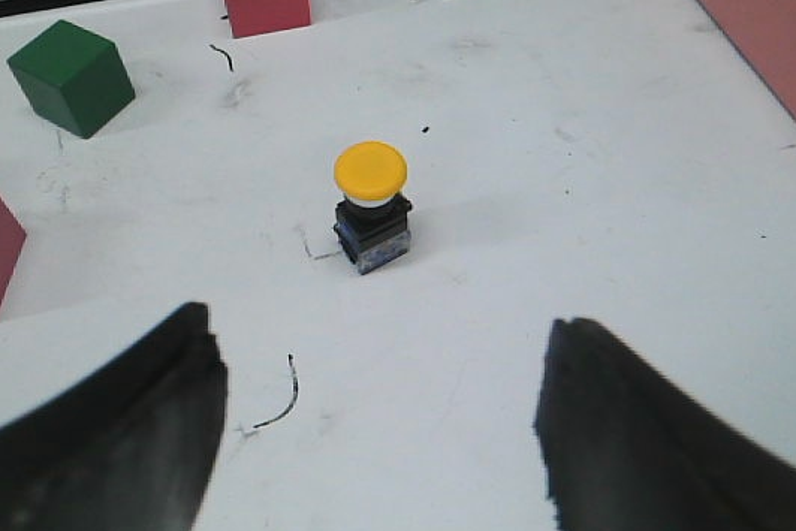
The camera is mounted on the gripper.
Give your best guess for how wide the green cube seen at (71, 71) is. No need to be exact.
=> 0.07 m.
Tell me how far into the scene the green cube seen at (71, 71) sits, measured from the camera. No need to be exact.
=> 0.46 m.
